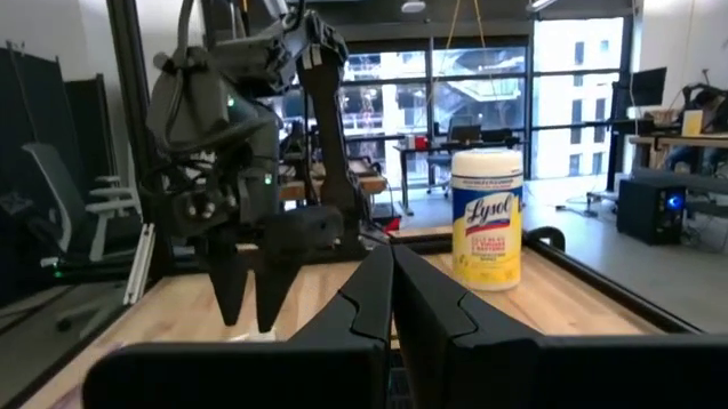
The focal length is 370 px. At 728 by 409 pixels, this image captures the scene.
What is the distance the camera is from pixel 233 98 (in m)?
0.304

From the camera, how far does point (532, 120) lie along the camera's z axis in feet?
15.947

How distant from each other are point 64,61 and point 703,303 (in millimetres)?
4921

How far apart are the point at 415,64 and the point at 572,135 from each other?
227.8cm

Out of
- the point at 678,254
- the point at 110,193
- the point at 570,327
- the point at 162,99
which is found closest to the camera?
the point at 162,99

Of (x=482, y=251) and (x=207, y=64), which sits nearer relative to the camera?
(x=207, y=64)

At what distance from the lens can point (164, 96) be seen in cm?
28.6

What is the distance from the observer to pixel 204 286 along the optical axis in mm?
663

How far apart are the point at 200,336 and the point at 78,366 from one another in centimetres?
13.8

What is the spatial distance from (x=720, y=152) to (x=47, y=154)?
487.8 cm

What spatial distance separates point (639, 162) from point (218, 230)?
4.204m

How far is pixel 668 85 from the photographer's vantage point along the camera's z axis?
11.449 ft

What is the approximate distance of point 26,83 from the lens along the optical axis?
2.742 metres

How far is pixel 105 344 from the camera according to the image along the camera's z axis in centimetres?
49.0

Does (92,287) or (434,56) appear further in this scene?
(434,56)

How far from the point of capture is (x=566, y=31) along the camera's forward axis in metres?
4.612

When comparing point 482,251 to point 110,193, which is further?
point 110,193

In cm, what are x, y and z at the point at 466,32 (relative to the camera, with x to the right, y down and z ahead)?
(127.5, -213.2, 457.4)

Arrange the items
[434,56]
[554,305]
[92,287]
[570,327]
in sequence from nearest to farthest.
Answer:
[570,327]
[554,305]
[92,287]
[434,56]

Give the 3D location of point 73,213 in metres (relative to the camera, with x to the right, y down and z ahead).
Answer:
(-1.673, 0.050, 2.109)

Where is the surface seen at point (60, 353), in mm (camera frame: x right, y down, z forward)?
(-398, 195, 480)

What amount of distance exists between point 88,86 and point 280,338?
3827 mm

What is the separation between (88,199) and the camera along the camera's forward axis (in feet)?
7.484
